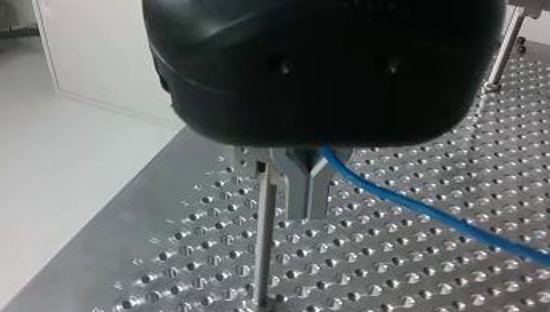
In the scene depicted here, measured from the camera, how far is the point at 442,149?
42.6 cm

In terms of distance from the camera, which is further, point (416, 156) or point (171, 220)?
point (416, 156)

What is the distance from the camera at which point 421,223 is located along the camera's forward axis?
35.1cm

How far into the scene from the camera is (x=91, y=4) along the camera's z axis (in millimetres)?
1407

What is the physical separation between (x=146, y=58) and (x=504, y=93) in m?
1.15

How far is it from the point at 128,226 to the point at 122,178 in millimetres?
1101

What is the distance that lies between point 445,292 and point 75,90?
1.57 metres

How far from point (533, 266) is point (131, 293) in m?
0.26

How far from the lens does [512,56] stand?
1.951 ft

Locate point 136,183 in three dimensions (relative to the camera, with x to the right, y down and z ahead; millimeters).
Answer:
(-104, 20, 363)

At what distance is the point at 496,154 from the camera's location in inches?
16.88

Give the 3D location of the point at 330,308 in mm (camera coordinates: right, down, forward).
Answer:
(33, 90, 286)

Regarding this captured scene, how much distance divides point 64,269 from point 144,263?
0.05 metres

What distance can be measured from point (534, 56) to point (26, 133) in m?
1.42

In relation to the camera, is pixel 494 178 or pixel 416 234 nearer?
pixel 416 234

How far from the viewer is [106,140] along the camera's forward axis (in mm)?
1510

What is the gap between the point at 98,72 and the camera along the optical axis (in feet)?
5.09

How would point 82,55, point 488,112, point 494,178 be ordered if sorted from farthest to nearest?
point 82,55, point 488,112, point 494,178

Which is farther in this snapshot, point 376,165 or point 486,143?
point 486,143

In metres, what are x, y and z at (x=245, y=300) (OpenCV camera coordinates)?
(-0.018, 0.086, 0.287)

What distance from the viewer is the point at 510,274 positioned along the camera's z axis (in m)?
0.32

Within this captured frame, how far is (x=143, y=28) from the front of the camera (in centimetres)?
139.5

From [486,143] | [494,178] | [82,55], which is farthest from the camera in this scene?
[82,55]
